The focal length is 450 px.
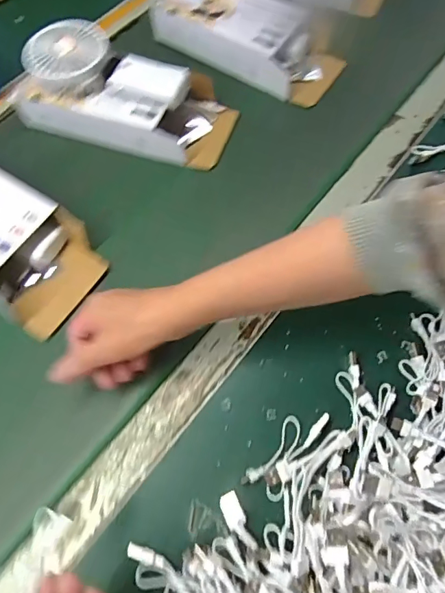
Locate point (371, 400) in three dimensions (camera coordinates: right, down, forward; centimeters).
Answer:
(12.7, 8.6, 39.0)

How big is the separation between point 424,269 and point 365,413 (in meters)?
0.145

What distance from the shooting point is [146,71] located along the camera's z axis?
489 mm

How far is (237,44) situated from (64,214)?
0.293 metres

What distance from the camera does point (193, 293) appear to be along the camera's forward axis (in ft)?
1.179

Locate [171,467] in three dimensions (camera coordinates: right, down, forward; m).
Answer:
(-0.041, 0.140, 0.407)

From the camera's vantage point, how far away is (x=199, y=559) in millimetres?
368

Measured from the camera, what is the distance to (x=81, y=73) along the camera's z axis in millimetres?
477

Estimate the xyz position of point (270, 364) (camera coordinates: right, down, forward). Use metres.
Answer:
(0.045, 0.060, 0.422)

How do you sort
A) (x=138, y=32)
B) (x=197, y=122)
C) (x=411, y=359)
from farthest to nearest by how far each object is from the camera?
(x=138, y=32), (x=197, y=122), (x=411, y=359)

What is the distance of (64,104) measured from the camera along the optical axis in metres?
0.509

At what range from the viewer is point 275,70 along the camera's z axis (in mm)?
522

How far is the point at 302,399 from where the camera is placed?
0.409 meters

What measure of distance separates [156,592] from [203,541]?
45 millimetres

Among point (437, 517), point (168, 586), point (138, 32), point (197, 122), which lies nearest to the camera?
point (437, 517)

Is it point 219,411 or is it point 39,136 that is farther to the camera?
point 39,136

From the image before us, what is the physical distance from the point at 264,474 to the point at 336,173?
360 mm

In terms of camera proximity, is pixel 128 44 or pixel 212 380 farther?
pixel 128 44

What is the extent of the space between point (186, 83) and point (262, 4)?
0.596 ft

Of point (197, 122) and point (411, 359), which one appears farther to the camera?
point (197, 122)

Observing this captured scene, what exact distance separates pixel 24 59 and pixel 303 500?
518 millimetres

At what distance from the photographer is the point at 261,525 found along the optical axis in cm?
37.6

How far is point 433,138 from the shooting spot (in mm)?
483
